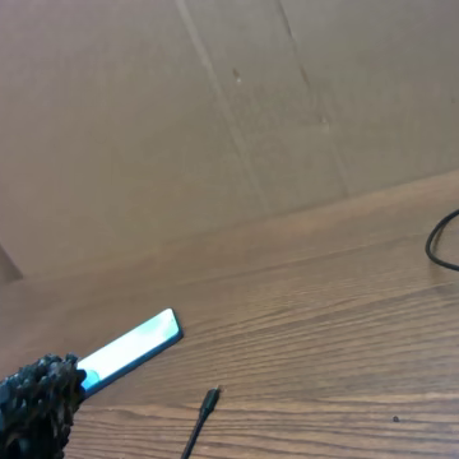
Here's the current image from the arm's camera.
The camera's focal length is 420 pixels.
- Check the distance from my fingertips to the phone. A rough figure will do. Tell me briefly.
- About 45 cm from the phone.
